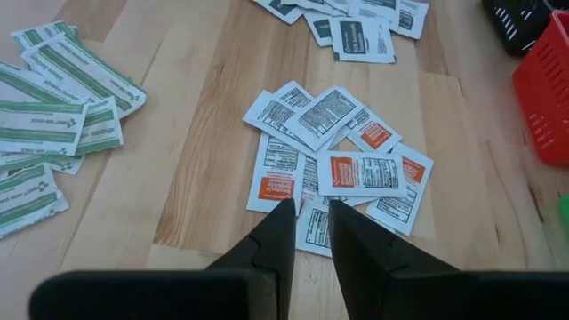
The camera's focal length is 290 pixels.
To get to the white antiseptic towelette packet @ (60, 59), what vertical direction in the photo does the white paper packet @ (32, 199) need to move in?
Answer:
Up.
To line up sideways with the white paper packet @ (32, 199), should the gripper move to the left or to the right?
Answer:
Left.
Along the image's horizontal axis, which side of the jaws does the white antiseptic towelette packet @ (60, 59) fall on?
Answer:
Left.
